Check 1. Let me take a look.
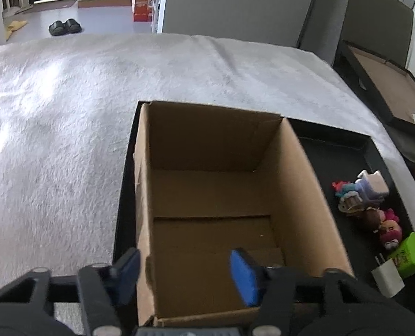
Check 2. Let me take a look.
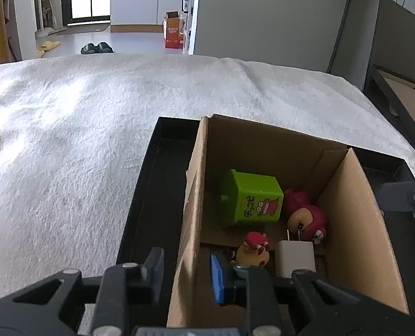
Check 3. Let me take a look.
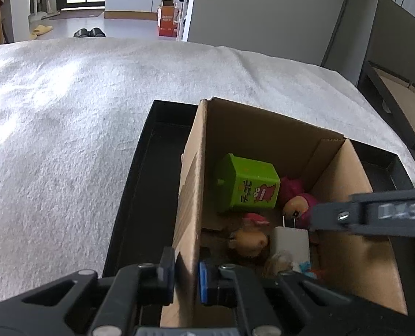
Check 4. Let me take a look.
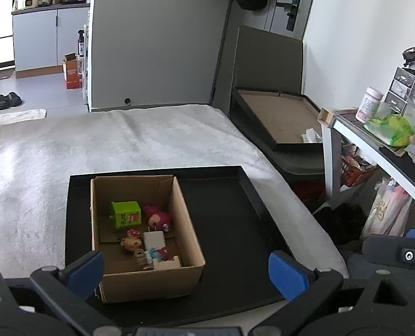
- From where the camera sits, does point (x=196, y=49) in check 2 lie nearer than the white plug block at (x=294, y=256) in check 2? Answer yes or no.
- no
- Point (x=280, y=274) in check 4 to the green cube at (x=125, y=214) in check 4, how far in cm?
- 38.6 centimeters
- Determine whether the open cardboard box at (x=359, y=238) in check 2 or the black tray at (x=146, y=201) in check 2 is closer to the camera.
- the open cardboard box
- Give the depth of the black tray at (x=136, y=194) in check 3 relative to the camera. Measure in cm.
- 26.8 centimeters
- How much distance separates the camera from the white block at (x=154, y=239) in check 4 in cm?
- 46.0 centimeters
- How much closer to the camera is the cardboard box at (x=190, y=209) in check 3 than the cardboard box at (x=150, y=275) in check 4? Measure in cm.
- 18.3 centimeters
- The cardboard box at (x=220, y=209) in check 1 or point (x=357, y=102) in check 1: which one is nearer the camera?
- the cardboard box at (x=220, y=209) in check 1
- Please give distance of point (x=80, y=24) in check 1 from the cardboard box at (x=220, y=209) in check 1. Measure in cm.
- 209.8 centimeters
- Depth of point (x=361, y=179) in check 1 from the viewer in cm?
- 36.1 centimeters
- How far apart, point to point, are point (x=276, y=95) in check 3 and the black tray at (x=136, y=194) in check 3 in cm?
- 38.8 centimeters
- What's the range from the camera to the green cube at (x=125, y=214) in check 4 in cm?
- 45.8 centimeters
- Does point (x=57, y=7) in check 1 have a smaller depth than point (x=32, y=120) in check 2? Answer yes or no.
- no
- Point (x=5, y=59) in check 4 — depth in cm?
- 244.0 centimeters
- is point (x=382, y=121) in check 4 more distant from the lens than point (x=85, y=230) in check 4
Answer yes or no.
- yes
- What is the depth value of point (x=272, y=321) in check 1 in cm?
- 6.2 centimeters
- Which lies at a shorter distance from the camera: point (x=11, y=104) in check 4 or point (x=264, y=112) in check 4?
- point (x=264, y=112) in check 4
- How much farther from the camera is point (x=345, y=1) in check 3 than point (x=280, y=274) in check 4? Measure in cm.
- 122.4 centimeters
